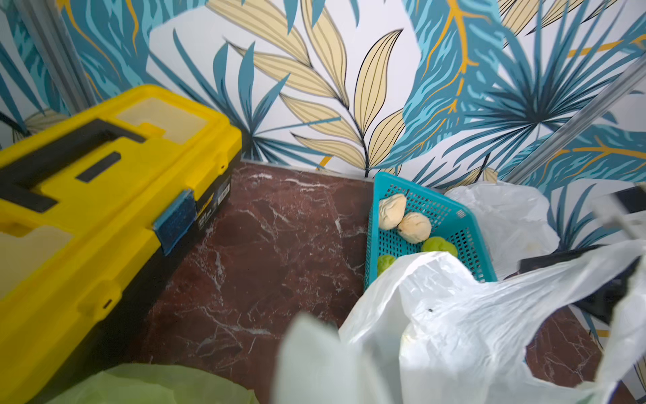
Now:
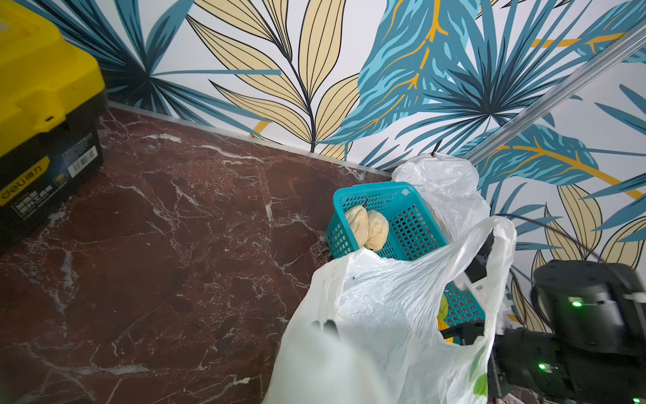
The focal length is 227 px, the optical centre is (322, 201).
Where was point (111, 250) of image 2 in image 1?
[240, 252]
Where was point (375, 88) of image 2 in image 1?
[418, 117]
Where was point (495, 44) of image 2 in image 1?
[527, 63]
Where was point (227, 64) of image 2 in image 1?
[303, 119]
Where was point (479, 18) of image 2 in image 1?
[507, 47]
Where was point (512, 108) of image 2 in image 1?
[563, 113]
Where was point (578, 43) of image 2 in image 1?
[622, 44]
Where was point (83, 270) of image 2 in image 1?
[226, 264]
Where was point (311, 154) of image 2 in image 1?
[366, 178]
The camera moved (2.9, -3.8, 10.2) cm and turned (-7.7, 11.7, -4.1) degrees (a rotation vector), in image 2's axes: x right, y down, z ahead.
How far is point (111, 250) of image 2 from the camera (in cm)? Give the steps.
Same point in image 1: (240, 252)
Lens distortion: small
With the camera's turn undone = (240, 252) rotated by (7.7, -11.7, 4.1) degrees = (182, 216)
Shift in x = 182 − 111 = 71 px
Pixels from centre = 182 − 322 = -140 px
Depth = (focal length × move right − pixels from centre × move ahead) ÷ shift = (227 × 2.9 − (-140) × 10.2) ÷ 71 = (658.3 − (-1428)) ÷ 71 = 2086.3 ÷ 71 = 29.4 cm
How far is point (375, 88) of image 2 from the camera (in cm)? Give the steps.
Same point in image 1: (418, 117)
Lens distortion: small, but non-square pixels can throw off triangulation
Depth by eye ≈ 50.2 cm
